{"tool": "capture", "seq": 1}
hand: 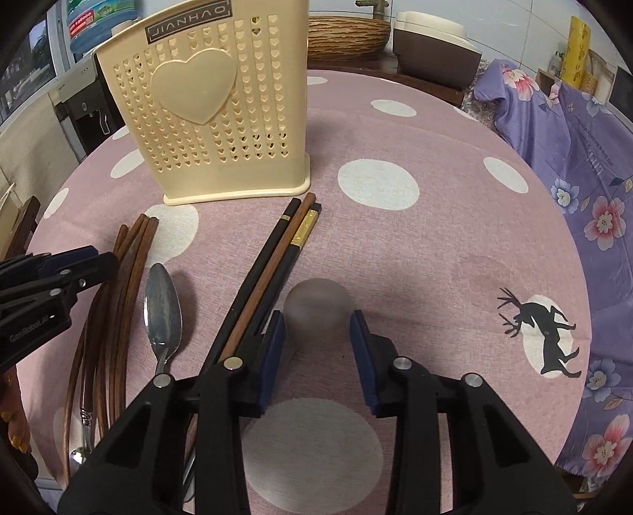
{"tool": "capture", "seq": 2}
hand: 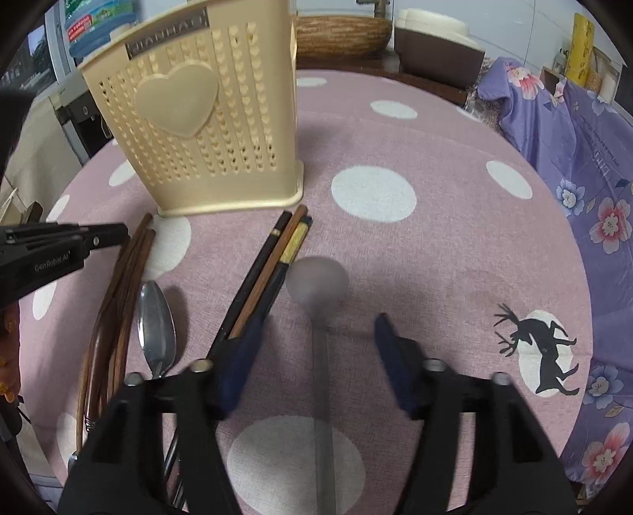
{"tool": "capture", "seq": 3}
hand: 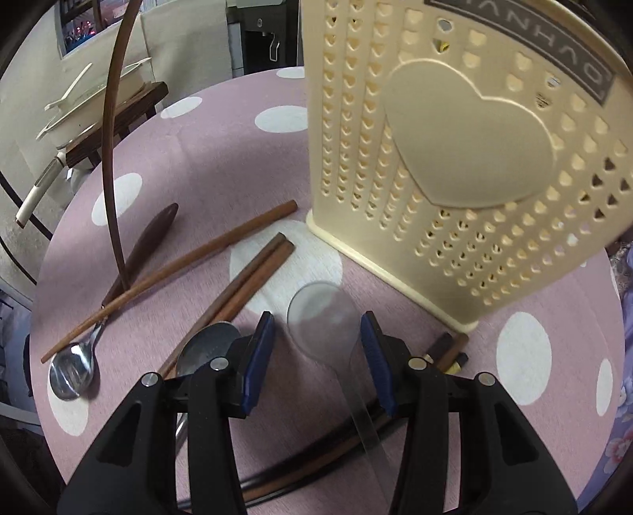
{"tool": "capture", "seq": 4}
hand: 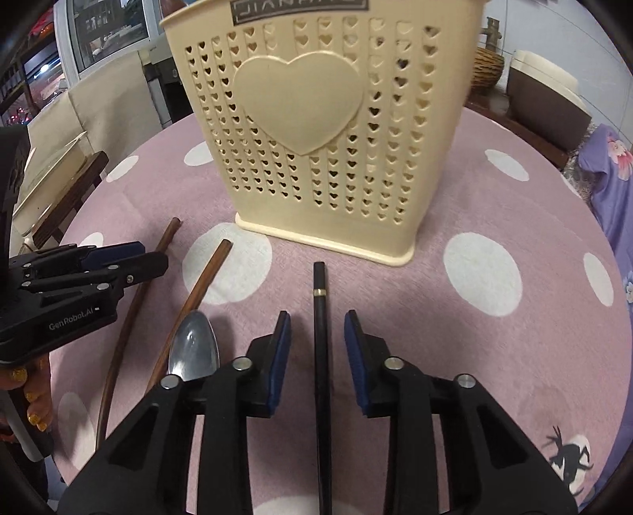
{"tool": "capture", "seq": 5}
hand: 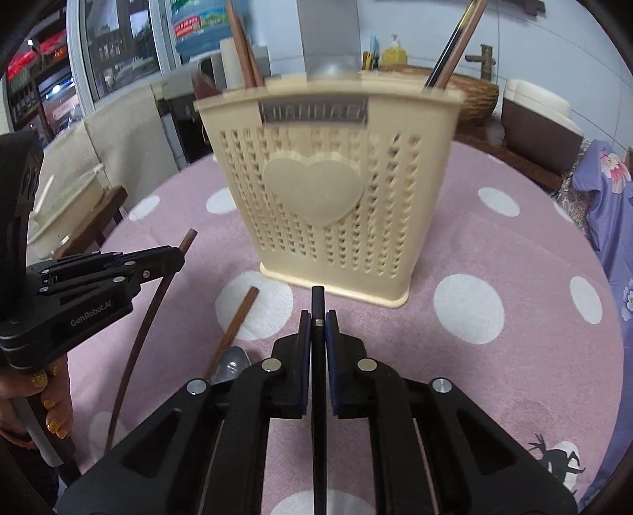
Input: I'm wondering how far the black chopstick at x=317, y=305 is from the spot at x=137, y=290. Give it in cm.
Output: 9.9 centimeters
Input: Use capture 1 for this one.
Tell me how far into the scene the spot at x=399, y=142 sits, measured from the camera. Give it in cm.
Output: 23.7 centimeters
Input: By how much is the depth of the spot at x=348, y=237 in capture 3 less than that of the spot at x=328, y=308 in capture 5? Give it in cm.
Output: 4.3 centimeters
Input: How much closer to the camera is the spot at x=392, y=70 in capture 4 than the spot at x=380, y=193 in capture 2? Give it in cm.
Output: 12.6 centimeters
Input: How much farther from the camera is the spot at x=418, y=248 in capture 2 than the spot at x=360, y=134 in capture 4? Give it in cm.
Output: 6.8 centimeters
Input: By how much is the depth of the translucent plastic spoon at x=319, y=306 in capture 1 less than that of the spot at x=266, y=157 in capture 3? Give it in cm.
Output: 5.8 centimeters
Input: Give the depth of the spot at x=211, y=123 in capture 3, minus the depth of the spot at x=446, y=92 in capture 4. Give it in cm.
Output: 16.8 centimeters
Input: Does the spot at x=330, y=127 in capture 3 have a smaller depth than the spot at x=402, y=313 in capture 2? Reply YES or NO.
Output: YES
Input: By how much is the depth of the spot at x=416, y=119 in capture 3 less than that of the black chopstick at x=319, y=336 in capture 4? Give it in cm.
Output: 4.4 centimeters
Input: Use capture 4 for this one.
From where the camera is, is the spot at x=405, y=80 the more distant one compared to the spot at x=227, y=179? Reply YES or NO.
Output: NO
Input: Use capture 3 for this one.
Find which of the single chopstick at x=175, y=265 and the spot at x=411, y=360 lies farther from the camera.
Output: The single chopstick at x=175, y=265
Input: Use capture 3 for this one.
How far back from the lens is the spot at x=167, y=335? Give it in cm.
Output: 11.3 centimeters
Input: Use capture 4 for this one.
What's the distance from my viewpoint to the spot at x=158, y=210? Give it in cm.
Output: 20.2 centimeters
